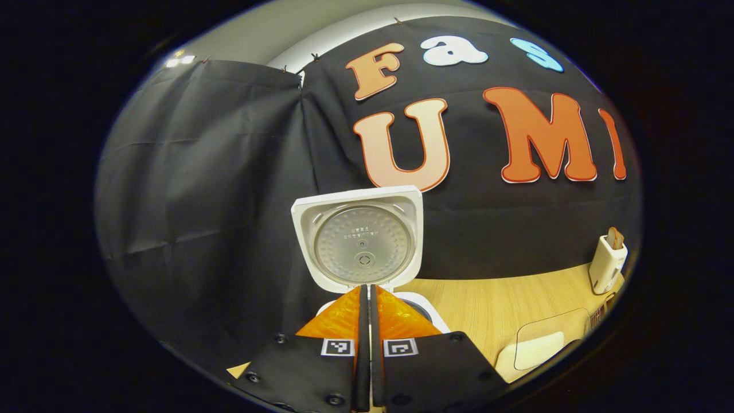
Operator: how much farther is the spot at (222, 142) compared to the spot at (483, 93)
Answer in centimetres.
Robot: 17.6cm
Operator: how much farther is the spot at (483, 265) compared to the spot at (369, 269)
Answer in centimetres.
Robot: 13.1cm
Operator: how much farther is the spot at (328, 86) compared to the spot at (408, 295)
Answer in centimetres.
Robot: 35.6cm
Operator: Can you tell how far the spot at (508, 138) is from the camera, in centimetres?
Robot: 32.6cm
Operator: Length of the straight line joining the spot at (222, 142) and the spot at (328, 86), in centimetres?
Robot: 58.2cm
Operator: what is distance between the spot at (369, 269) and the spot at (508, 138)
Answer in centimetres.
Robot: 50.0cm
